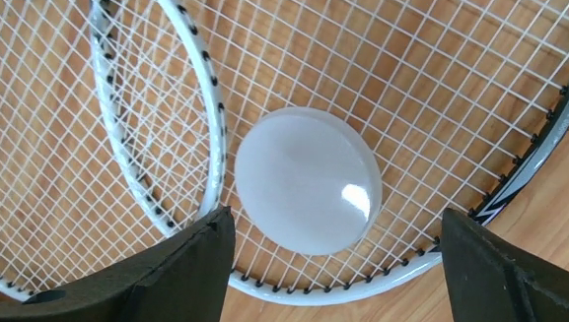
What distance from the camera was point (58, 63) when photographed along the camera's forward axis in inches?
9.27

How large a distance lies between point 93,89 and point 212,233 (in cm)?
14.2

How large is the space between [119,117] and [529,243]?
199 millimetres

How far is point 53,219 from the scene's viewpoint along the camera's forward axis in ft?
0.91

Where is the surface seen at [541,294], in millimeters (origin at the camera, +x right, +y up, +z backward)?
(47, -25, -72)

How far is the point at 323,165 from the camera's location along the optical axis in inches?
6.27

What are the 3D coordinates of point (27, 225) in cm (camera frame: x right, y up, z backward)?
(-16.2, -4.2, -29.2)

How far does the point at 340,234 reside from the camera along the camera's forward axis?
0.540 feet

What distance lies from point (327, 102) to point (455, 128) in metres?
0.05

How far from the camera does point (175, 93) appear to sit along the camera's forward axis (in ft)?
0.68

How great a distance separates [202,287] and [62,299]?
46mm

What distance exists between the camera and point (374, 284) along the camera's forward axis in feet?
0.61

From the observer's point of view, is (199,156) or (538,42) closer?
(538,42)

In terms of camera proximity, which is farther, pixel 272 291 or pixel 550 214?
pixel 272 291

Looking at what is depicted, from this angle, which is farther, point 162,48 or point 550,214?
point 162,48

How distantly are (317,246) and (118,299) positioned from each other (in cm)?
10.3

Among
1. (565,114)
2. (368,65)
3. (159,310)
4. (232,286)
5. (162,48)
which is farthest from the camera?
(232,286)

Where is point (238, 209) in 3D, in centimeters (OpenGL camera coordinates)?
(-2.2, -2.4, -21.2)

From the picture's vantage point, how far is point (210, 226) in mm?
124

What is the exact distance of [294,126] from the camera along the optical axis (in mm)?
160

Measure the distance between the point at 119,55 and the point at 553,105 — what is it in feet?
0.62

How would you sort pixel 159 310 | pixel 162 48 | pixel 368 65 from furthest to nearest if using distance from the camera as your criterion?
pixel 162 48, pixel 368 65, pixel 159 310

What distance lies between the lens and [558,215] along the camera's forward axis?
14.8 centimetres
